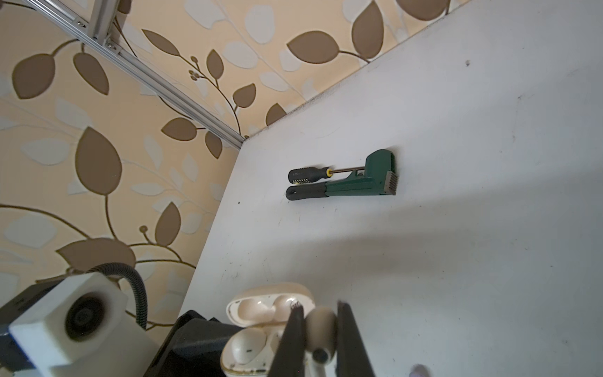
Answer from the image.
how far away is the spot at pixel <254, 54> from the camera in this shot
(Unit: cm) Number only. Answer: 56.2
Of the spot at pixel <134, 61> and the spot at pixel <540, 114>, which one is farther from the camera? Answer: spot at pixel <134, 61>
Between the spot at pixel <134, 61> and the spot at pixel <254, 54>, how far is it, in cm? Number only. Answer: 34.4
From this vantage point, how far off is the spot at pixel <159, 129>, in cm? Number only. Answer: 69.4
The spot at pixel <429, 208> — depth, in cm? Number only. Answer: 26.3
